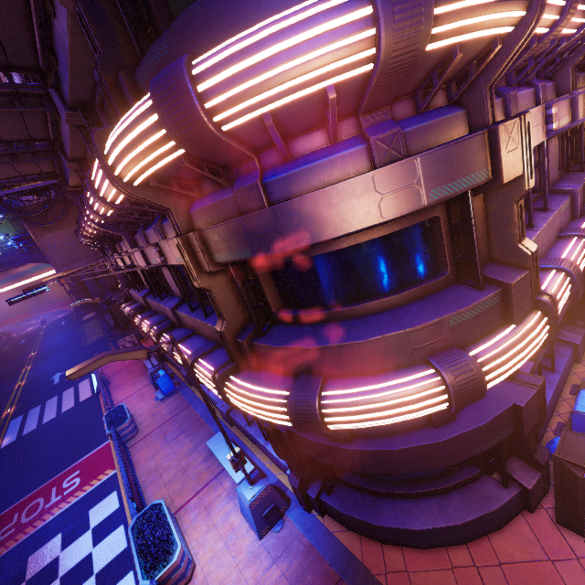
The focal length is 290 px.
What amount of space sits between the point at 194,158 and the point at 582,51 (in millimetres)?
8846

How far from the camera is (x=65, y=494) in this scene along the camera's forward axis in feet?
38.3

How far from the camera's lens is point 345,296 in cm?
511

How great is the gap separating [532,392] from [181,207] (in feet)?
24.1

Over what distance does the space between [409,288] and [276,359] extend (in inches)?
105

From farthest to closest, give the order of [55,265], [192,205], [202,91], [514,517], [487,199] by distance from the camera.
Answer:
[55,265]
[514,517]
[192,205]
[487,199]
[202,91]

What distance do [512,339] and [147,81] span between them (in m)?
6.59

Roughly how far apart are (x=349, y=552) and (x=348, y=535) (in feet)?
1.17

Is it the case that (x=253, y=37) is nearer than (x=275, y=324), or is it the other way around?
(x=253, y=37)

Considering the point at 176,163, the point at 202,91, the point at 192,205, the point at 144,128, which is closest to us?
the point at 202,91

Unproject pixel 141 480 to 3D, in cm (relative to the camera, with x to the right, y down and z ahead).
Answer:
(-558, 693, 1079)

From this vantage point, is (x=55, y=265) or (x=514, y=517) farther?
(x=55, y=265)

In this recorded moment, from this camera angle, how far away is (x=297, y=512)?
786 centimetres

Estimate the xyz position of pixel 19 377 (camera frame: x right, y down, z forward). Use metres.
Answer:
(-26.72, 8.28, 28.64)

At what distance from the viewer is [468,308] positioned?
4438 mm

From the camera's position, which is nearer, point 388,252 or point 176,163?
point 176,163

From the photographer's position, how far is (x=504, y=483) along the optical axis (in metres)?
6.19

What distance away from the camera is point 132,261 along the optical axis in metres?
11.7

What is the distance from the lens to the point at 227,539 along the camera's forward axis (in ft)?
25.7

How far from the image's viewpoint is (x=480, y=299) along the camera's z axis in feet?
14.8

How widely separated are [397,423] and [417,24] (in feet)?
18.9

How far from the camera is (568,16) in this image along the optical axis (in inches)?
171

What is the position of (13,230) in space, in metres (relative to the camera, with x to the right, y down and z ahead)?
(-44.60, -9.85, 46.72)
